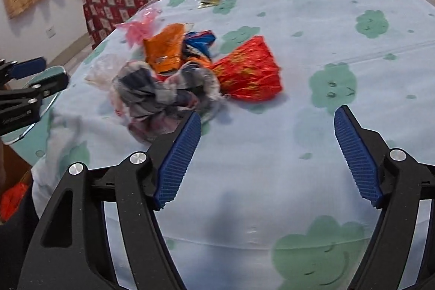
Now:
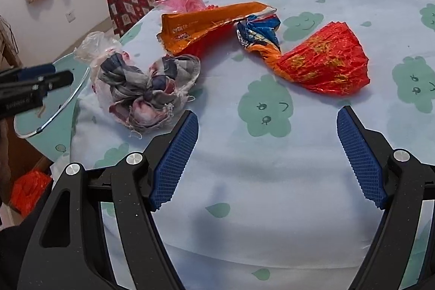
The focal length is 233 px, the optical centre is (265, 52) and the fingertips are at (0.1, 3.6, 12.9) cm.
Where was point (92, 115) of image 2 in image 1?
[63, 120]
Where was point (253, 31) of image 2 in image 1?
[191, 46]
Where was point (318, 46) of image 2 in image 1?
[234, 58]
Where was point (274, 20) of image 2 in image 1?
[209, 36]
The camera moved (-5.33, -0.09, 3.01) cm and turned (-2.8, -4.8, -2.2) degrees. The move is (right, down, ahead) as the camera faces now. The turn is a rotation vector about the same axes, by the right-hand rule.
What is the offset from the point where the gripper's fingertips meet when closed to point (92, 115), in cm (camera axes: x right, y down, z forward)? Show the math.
Same point in image 1: (63, 120)
Lens distortion: too large to triangulate
Estimated depth ~ 18.1 cm
Right of the camera ~ -17.5 cm
Down from the camera ~ 6.5 cm
From the fingertips = (right, down, depth) - fingertips = (-17.5, 6.5, 18.1) - (0.1, 3.6, 12.9) = (-17.6, 2.9, 5.2) cm
Between the fingers? no
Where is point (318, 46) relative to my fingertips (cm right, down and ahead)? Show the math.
Same point in image 1: (234, 58)
Lens distortion: small
With the camera's turn undone = (234, 58) rotated by (2.8, 4.8, 2.2) degrees = (254, 46)
Parallax in x = 254 - 318 = -64 px
Pixels from centre = 254 - 265 = -11 px
Depth = (focal length * move right - pixels from centre * move ahead) / parallax = (233 * (-5.33) - (-11) * 3.01) / (-64) = (-1241.89 - (-33.11)) / (-64) = -1208.78 / (-64) = 18.9 cm
Right of the camera = (x - centre x) * depth / focal length = (318 - 265) * 18.9 / 233 = 4.3 cm
Down from the camera = (y - centre y) * depth / focal length = (46 - 52) * 18.9 / 233 = -0.5 cm
From the fingertips = (right, down, depth) - fingertips = (4.3, -0.5, 18.9) - (0.1, 3.6, 12.9) = (4.2, -4.1, 6.0) cm
Between the fingers? no
